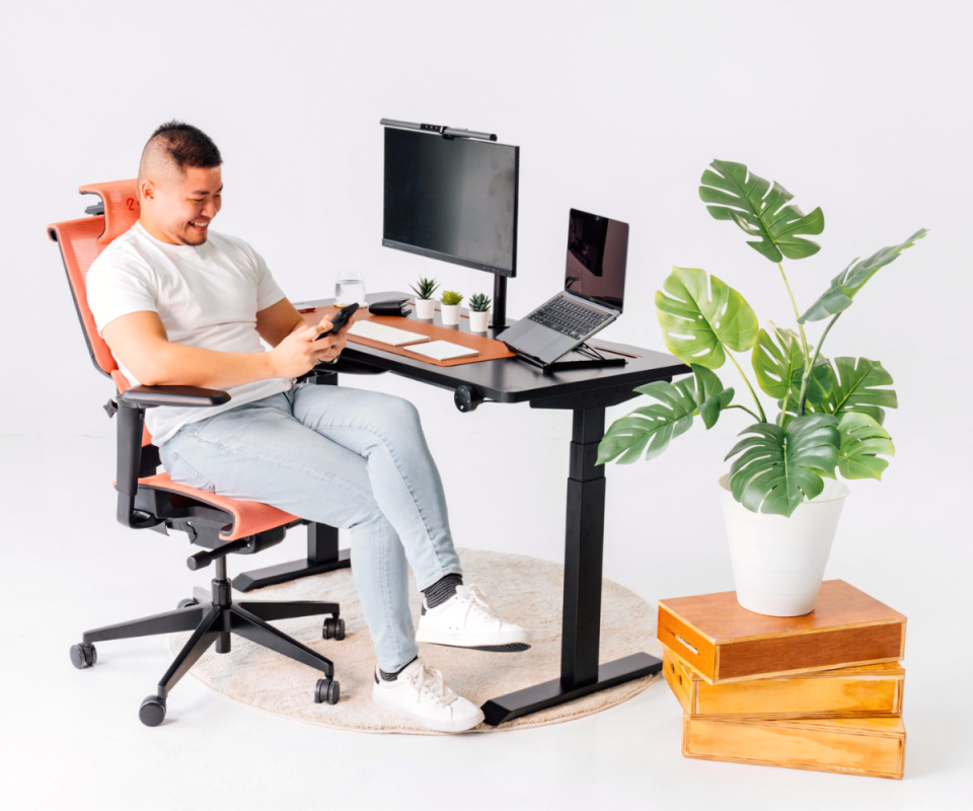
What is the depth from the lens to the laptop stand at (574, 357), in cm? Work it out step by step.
Opposite edges: (520, 360), (620, 355)
True size parallel to the image plane ≈ 23.1 cm
Size in pixels = √((620 - 520)² + (360 - 355)²) = 100 px
Focal length ≈ 1060 px
Distance = focal length · true size / size in pixels = 1060 · 23.1 / 100 = 244.9 cm
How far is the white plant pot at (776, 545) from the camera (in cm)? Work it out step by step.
Opposite edges: (722, 476), (807, 613)
True size parallel to the image plane ≈ 33.8 cm
Size in pixels = √((807 - 722)² + (613 - 476)²) = 161 px
Distance = focal length · true size / size in pixels = 1060 · 33.8 / 161 = 222.5 cm
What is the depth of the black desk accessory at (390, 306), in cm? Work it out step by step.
Opposite edges: (368, 306), (412, 307)
True size parallel to the image plane ≈ 12.7 cm
Size in pixels = √((412 - 368)² + (307 - 306)²) = 44 px
Distance = focal length · true size / size in pixels = 1060 · 12.7 / 44 = 306.0 cm
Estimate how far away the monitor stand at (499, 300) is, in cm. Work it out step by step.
Opposite edges: (500, 274), (496, 334)
True size parallel to the image plane ≈ 16.8 cm
Size in pixels = √((500 - 496)² + (334 - 274)²) = 60 px
Distance = focal length · true size / size in pixels = 1060 · 16.8 / 60 = 296.8 cm
